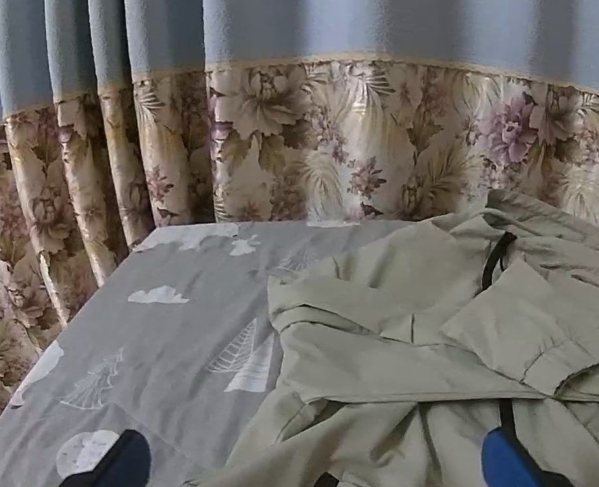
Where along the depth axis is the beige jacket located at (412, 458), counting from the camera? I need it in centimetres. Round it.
23 cm
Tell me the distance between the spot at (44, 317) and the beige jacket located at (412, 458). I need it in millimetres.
929 mm
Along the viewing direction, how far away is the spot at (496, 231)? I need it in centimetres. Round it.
40 cm
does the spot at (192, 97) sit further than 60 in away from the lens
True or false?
false
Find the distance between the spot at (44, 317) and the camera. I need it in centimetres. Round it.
84 cm
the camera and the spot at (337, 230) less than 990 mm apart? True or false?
true
